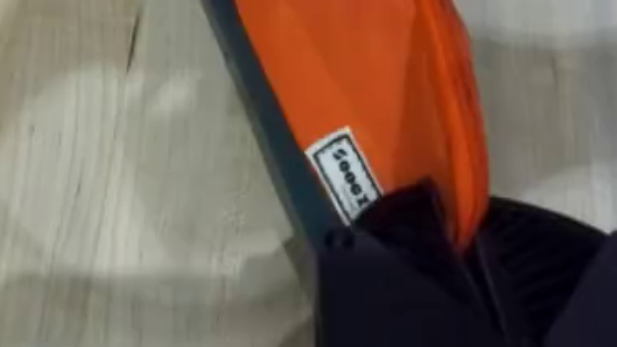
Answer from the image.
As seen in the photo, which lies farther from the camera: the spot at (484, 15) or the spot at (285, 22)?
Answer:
spot at (484, 15)
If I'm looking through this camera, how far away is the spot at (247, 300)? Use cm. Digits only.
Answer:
24.9
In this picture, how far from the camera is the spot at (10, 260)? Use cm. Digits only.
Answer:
23.4
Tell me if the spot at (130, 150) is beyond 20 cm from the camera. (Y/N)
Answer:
Y.
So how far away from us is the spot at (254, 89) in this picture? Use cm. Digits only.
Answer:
23.0
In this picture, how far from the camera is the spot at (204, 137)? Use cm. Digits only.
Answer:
26.4
